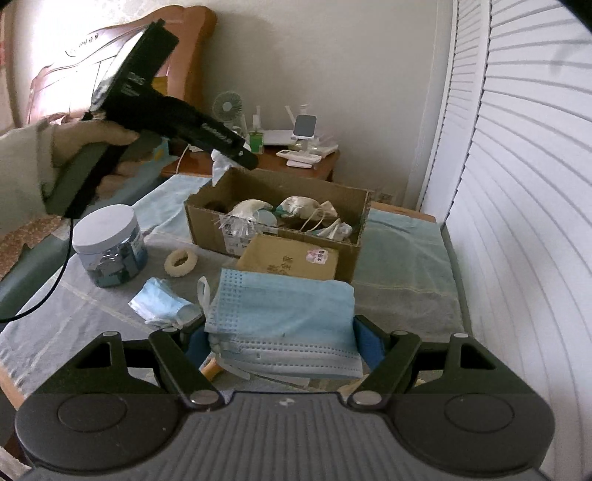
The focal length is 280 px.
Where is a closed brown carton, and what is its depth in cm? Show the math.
Location: (289, 257)
Endpoints: (243, 251), (338, 263)
Apparent span = √((338 - 243)² + (263 - 251)²) = 96 px
Real span ≈ 9.4 cm
Distance from the camera = focal length × real span / apparent span = 280 × 9.4 / 96 = 27.4 cm
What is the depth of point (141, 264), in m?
0.33
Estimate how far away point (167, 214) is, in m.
0.44
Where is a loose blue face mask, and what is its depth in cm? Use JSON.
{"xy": [163, 305], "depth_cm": 24.7}
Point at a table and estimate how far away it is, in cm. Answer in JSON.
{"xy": [403, 292], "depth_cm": 31.0}
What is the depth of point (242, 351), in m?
0.11
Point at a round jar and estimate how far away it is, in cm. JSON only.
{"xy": [109, 246], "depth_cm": 27.6}
